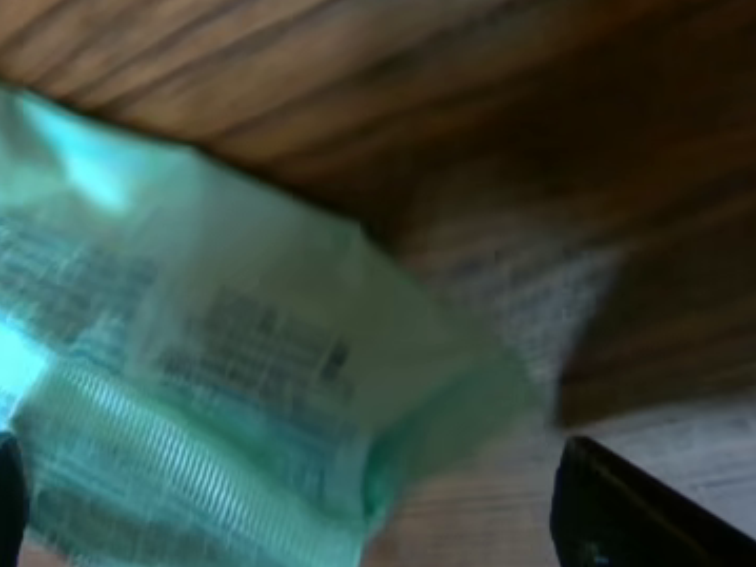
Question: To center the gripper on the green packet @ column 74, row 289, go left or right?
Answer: Left

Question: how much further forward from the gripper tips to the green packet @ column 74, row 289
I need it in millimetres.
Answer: Roughly 24 mm

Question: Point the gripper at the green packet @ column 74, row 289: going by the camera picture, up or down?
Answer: Up

